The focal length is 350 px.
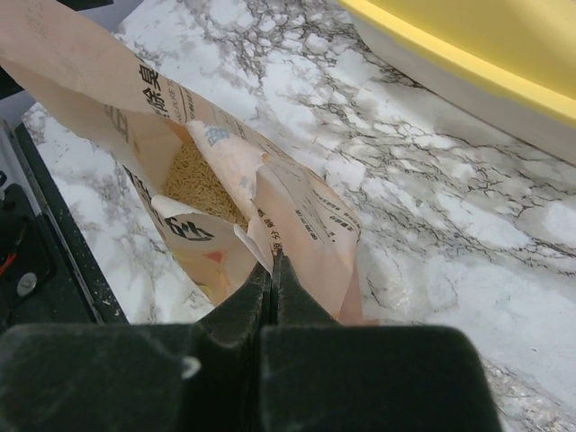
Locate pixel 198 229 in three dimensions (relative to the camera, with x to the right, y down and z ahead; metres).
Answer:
(-0.043, 0.006, 0.165)

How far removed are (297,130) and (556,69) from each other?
0.755 feet

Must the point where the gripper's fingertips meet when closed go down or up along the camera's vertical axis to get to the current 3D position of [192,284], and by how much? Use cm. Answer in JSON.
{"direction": "down", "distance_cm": 4.6}

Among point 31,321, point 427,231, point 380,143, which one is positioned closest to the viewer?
point 427,231

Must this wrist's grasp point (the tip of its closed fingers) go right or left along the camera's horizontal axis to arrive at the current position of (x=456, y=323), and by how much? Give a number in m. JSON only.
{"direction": "right", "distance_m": 0.128}

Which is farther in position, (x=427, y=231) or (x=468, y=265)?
(x=427, y=231)

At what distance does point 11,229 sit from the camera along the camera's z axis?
443 mm

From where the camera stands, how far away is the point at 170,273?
1.193 ft

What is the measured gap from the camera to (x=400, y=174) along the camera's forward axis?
0.320m

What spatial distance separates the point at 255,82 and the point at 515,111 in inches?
11.39

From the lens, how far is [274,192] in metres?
0.156

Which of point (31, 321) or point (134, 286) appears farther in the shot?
point (31, 321)

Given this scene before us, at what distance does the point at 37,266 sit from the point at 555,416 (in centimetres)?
52.3

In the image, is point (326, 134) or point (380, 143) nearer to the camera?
point (380, 143)

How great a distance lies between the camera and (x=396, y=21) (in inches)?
11.02

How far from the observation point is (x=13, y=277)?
43.5 centimetres

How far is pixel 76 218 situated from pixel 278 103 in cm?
29.4

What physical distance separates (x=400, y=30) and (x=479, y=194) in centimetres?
14.7

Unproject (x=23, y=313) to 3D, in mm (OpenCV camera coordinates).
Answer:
(-314, 113, 411)

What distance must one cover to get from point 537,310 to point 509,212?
0.076 metres

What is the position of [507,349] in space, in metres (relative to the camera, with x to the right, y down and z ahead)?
(0.150, 0.091, 0.241)

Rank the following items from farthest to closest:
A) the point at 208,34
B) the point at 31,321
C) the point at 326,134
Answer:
the point at 208,34 → the point at 31,321 → the point at 326,134

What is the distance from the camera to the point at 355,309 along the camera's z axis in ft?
0.915

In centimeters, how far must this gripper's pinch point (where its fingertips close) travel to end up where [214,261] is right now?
5.4

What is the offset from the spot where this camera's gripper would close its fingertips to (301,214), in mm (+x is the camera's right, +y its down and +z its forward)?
(11, -21, 18)

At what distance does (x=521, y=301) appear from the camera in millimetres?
249

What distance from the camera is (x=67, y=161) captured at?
0.506 m
